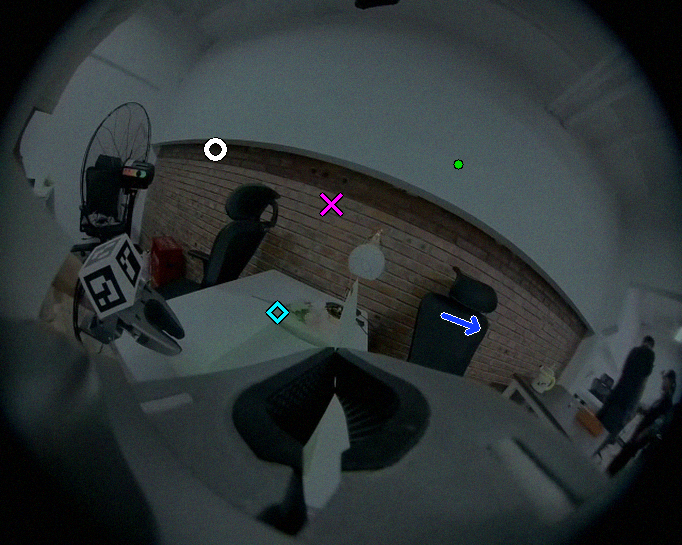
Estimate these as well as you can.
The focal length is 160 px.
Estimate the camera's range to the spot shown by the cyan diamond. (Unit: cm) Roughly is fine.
55
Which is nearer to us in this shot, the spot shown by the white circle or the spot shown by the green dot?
spot shown by the green dot
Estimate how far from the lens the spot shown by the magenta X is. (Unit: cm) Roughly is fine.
85
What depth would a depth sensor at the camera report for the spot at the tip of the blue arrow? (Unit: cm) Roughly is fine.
65
